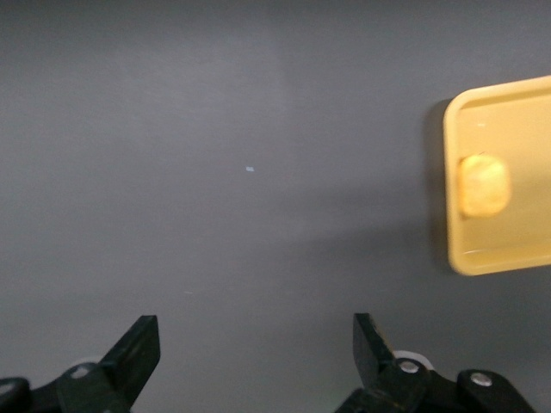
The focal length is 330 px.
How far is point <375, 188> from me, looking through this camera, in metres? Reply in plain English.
0.489 m, roughly.
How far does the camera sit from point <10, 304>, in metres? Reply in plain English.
Somewhere near 0.535 m.
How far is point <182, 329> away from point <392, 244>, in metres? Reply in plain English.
The distance is about 0.362 m.
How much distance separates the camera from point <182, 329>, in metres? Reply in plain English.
Looks like 0.544 m.
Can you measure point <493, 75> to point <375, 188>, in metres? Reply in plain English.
My estimate is 0.218 m.
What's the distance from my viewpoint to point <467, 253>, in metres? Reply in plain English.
Looks like 0.505 m.
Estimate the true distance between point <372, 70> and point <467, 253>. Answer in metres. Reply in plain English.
Around 0.307 m.
